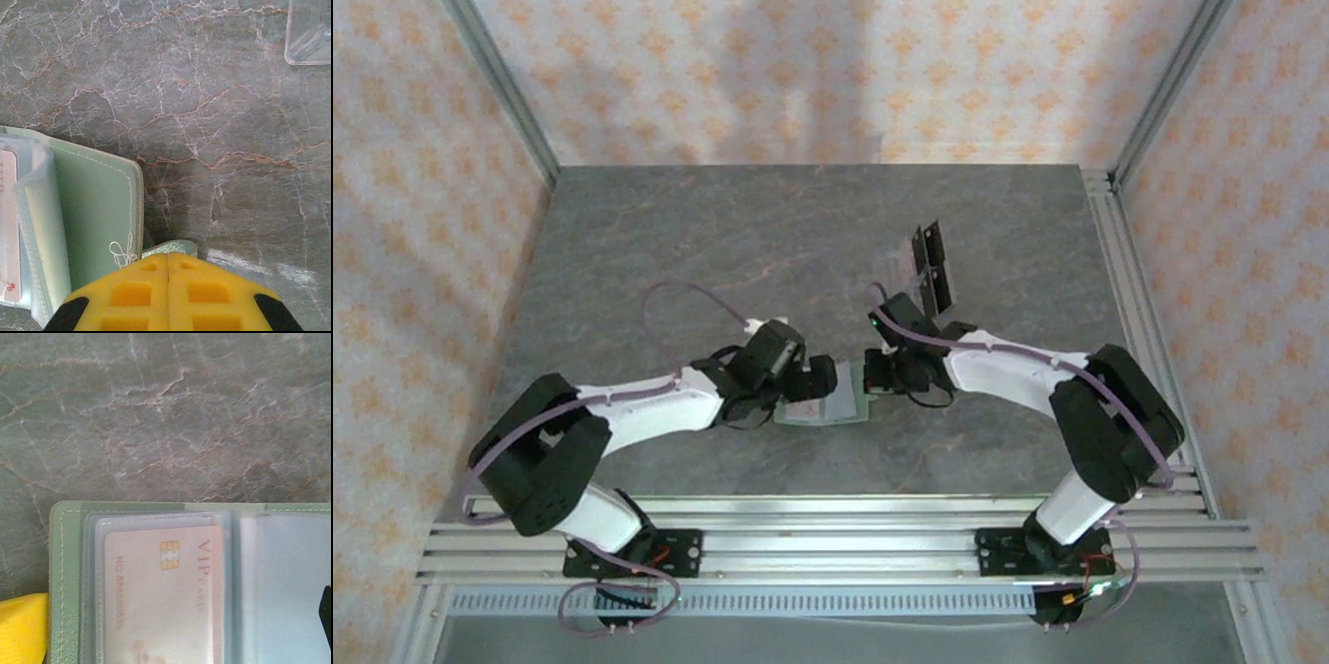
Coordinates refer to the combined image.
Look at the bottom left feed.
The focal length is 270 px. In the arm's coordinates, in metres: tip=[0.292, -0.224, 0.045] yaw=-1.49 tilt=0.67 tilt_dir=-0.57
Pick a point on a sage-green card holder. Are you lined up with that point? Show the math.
Sage-green card holder: at (63, 560)
Spot straight below the gripper: (169, 588)
Error right in the picture ≈ -0.039 m
Error up in the picture ≈ 0.012 m
Picture right, in the arm's axes = (cos(yaw), sin(yaw)) = (cos(-1.49), sin(-1.49)) = (0.081, -0.997)
Picture up, in the arm's axes = (-sin(yaw), cos(yaw)) = (0.997, 0.081)
Move = error right * picture right + error up * picture up = -0.039 * (0.081, -0.997) + 0.012 * (0.997, 0.081) = (0.009, 0.040) m
Goal = tip + move = (0.292, -0.224) + (0.009, 0.040) = (0.301, -0.184) m
Length of the move = sqrt(0.009^2 + 0.040^2) = 0.041 m
Lined up (within 0.02 m)? 0.041 >= 0.02, so no
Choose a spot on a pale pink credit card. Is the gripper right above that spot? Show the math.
Pale pink credit card: at (156, 595)
Spot straight below the gripper: (169, 588)
Error right in the picture ≈ -0.006 m
Error up in the picture ≈ -0.003 m
Picture right, in the arm's axes = (cos(yaw), sin(yaw)) = (cos(-1.49), sin(-1.49)) = (0.081, -0.997)
Picture up, in the arm's axes = (-sin(yaw), cos(yaw)) = (0.997, 0.081)
Move = error right * picture right + error up * picture up = -0.006 * (0.081, -0.997) + (-0.003) * (0.997, 0.081) = (-0.003, 0.006) m
Goal = tip + move = (0.292, -0.224) + (-0.003, 0.006) = (0.289, -0.218) m
Length of the move = sqrt((-0.003)^2 + 0.006^2) = 0.007 m
Lined up (within 0.02 m)? 0.007 < 0.02, so yes
